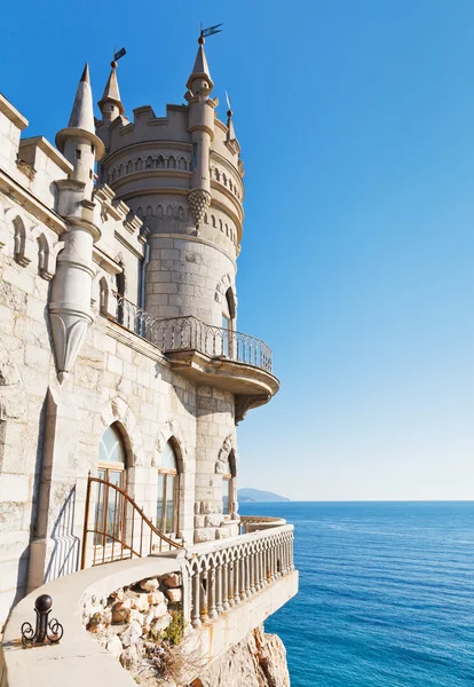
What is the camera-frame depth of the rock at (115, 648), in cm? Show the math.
Opposite edges: (116, 634), (116, 658)
True size across the view ≈ 22.3 cm
Size in pixels = 658 - 634 = 24 px
Focal length ≈ 520 px
Depth = focal length · true size / size in pixels = 520 · 22.3 / 24 = 483.2 cm
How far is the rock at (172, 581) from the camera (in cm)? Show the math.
Opposite edges: (161, 580), (182, 580)
True size across the view ≈ 26.2 cm
Size in pixels = 182 - 161 = 21 px
Depth = focal length · true size / size in pixels = 520 · 26.2 / 21 = 648.8 cm
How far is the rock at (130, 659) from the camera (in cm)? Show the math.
Opposite edges: (130, 645), (130, 670)
True size across the view ≈ 24.3 cm
Size in pixels = 670 - 645 = 25 px
Depth = focal length · true size / size in pixels = 520 · 24.3 / 25 = 505.4 cm
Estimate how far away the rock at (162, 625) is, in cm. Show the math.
Opposite edges: (167, 613), (152, 636)
True size across the view ≈ 32.9 cm
Size in pixels = √((167 - 152)² + (636 - 613)²) = 27 px
Depth = focal length · true size / size in pixels = 520 · 32.9 / 27 = 633.6 cm
